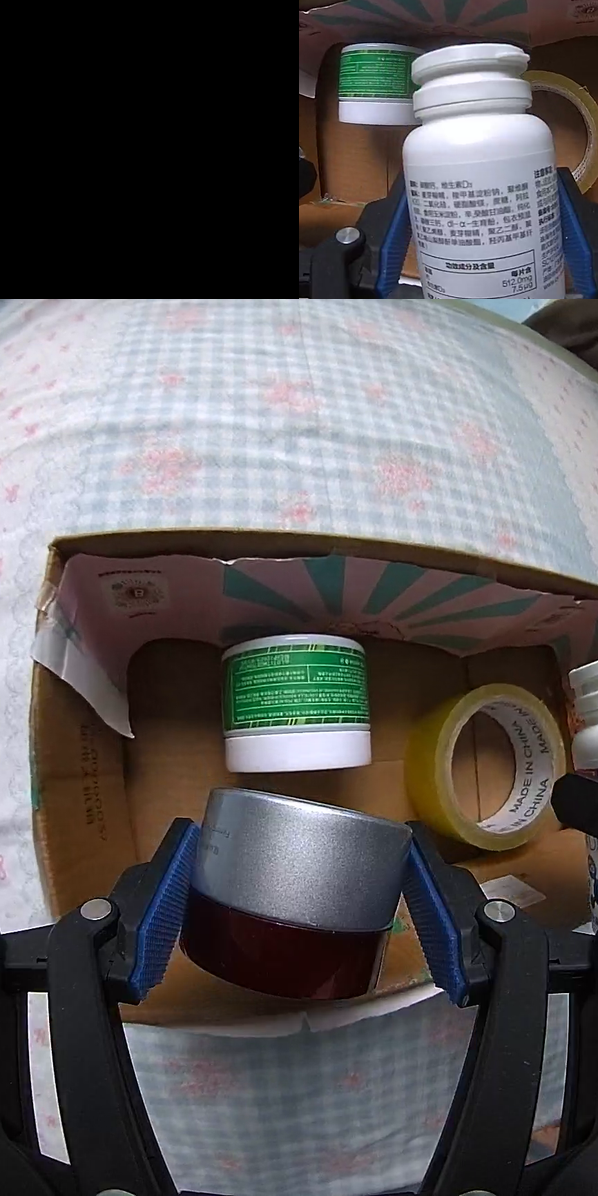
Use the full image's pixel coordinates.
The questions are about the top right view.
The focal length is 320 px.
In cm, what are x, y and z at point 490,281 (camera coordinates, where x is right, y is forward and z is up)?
(1.0, 7.9, -3.6)

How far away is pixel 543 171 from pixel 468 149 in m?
0.022

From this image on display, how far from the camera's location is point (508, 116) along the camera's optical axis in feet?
0.283

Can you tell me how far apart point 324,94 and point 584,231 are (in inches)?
10.75

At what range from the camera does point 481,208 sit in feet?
0.262

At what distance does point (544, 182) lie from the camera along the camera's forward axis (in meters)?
0.085

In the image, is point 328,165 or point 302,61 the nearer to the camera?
point 302,61

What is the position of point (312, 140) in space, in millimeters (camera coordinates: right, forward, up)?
(-130, 284, 5)

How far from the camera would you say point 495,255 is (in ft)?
0.260

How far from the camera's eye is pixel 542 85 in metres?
0.197

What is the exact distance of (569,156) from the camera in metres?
0.232

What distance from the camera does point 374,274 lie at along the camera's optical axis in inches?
2.92

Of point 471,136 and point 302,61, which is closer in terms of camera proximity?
point 471,136

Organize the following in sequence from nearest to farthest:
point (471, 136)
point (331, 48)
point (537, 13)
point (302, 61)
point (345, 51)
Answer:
1. point (471, 136)
2. point (537, 13)
3. point (345, 51)
4. point (302, 61)
5. point (331, 48)

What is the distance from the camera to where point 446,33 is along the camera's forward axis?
23.3cm

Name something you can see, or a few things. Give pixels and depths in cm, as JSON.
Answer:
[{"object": "white pill bottle", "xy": [482, 205], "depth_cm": 8.0}]
